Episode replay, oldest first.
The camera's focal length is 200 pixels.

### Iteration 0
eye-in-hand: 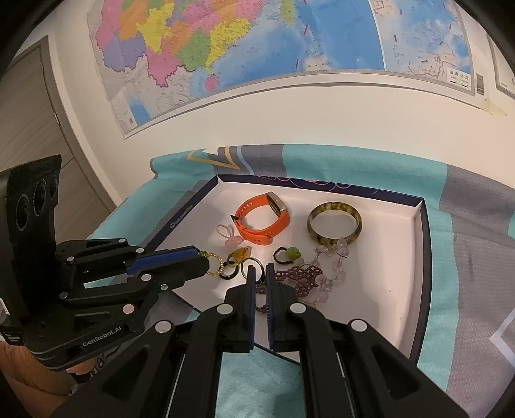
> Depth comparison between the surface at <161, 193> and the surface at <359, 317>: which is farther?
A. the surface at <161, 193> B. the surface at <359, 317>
A

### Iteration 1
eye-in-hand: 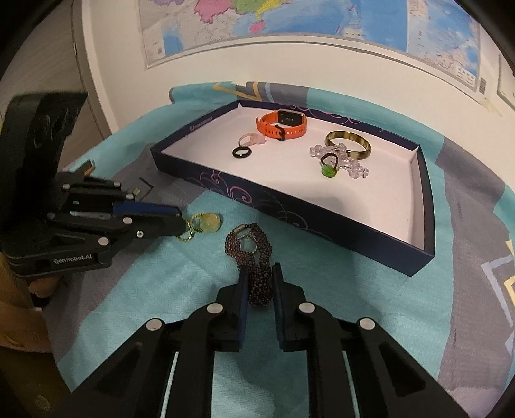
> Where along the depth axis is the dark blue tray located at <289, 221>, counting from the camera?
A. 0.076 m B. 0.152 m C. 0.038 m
B
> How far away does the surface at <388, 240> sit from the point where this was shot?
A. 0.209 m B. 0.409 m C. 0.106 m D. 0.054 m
C
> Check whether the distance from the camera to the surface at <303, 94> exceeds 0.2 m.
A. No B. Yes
B
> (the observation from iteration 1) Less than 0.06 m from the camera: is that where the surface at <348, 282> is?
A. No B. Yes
A
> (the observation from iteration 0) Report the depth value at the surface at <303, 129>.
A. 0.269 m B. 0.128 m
A

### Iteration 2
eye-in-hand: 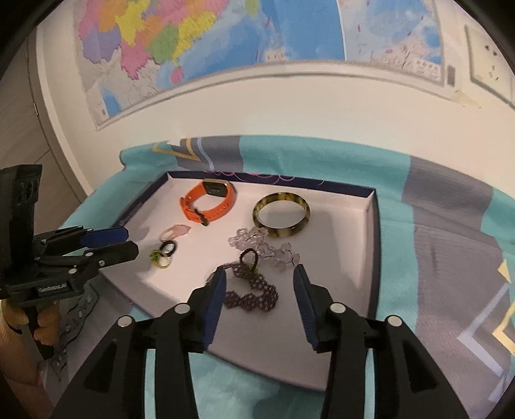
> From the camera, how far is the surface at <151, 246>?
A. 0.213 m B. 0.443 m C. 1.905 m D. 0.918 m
A
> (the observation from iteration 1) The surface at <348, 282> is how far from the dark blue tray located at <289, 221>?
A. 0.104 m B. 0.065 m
B
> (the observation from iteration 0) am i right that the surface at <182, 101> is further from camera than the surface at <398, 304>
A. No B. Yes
B
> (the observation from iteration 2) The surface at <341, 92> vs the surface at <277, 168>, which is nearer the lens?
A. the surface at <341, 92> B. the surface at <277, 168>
A
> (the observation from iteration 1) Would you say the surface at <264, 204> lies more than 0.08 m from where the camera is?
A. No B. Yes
B
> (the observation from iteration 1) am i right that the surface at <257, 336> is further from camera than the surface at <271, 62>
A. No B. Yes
A
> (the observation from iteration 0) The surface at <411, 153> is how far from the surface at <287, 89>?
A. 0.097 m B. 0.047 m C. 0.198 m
C
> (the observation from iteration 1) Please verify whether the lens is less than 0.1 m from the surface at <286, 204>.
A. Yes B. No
B
